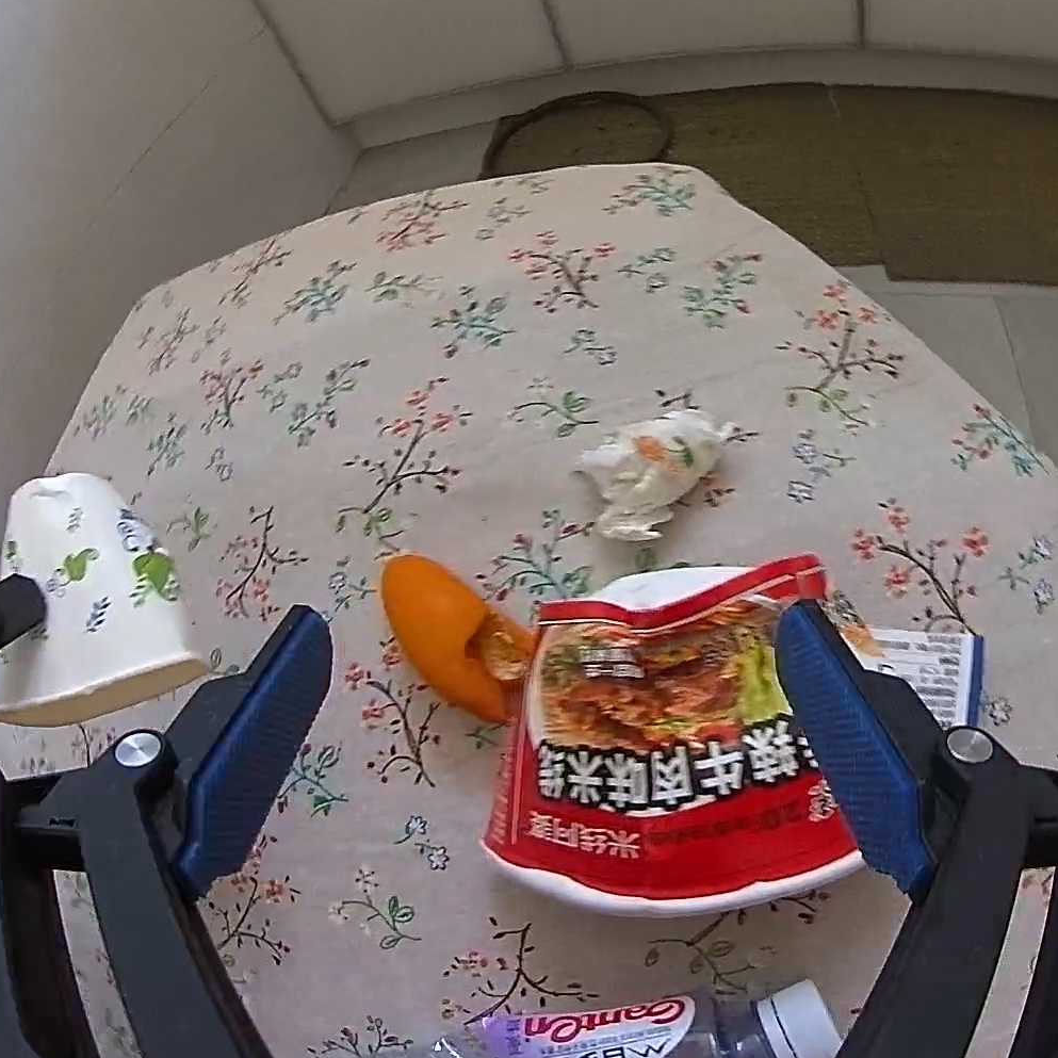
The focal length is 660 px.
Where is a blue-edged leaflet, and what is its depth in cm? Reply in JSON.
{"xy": [941, 671], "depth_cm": 16.8}
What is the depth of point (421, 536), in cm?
26.6
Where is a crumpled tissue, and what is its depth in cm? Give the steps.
Pixel: (653, 469)
Opposite edges: (594, 527), (691, 410)
Size in the image = sqrt((691 - 594)^2 + (527 - 410)^2) = 152 px
True size ≈ 5.6 cm
Distance from the camera = focal length * true size / size in the image = 660 * 5.6 / 152 = 24.3 cm
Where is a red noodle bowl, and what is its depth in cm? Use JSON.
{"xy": [653, 762], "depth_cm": 14.6}
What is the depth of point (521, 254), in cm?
32.7
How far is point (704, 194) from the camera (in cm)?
32.7
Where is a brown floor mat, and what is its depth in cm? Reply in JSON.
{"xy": [941, 186], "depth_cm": 61.9}
